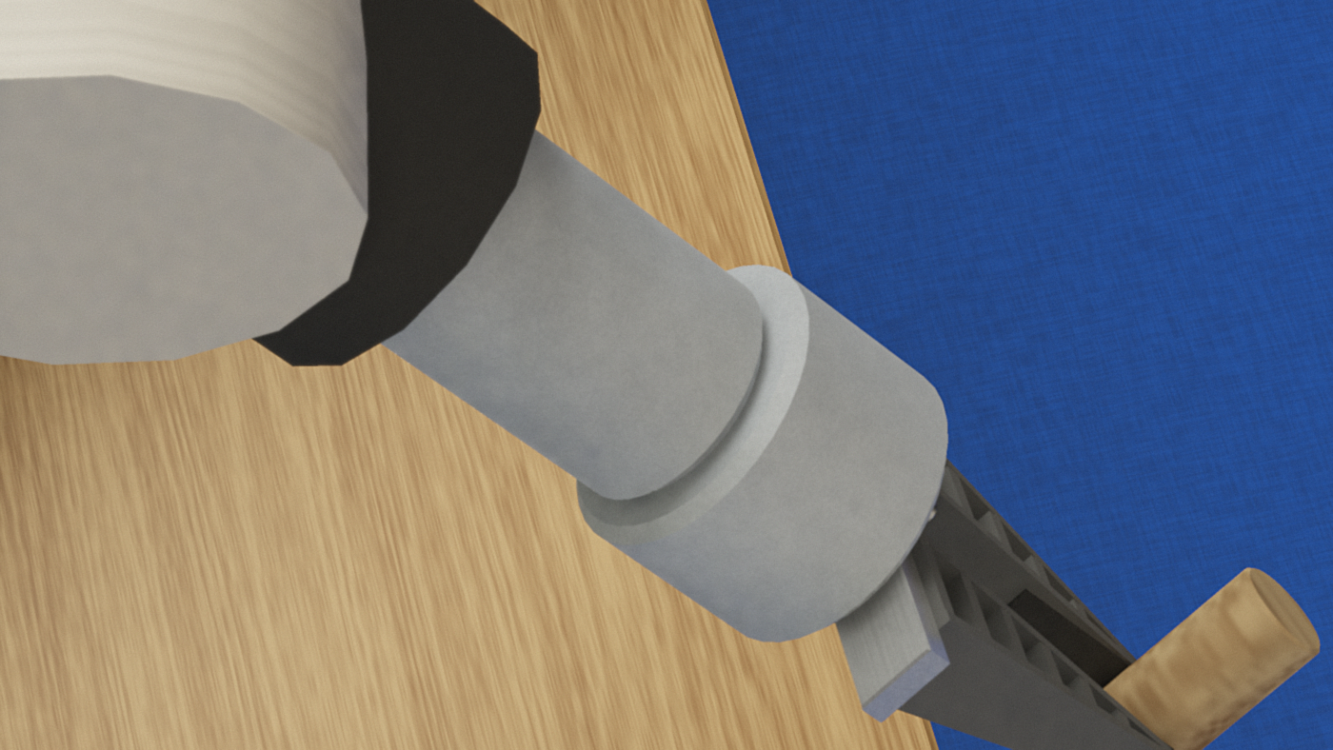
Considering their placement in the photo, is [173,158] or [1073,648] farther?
[1073,648]

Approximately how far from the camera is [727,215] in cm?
100.7

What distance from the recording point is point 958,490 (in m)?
0.807

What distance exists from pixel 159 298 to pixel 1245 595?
9.28 inches

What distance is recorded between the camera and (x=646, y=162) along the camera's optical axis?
3.326ft

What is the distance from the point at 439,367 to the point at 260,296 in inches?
1.92

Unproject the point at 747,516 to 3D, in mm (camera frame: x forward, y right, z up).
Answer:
(737, 14, -25)

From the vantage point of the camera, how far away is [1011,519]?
1.768 meters

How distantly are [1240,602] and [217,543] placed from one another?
10.49 inches

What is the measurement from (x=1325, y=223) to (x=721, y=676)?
37.02 inches

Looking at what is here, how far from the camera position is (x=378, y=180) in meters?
0.679

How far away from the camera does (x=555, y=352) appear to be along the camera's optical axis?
0.716m

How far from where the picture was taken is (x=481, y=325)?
710 mm

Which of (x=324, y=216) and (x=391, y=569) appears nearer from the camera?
(x=324, y=216)

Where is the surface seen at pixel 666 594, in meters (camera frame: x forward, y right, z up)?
(0.959, 0.000, -0.050)

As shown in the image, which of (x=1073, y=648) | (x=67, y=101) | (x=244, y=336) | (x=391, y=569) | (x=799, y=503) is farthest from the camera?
(x=391, y=569)

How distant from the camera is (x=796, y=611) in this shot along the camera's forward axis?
753mm

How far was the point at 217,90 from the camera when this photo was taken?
62.9cm

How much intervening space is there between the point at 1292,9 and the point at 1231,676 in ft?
3.680

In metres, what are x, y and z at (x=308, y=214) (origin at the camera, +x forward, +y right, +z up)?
(0.660, -0.056, 0.025)

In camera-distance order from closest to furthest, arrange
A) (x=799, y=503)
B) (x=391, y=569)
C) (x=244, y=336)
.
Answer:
(x=244, y=336) → (x=799, y=503) → (x=391, y=569)

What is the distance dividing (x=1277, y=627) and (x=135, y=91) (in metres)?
0.277

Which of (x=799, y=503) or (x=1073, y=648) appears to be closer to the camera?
(x=799, y=503)
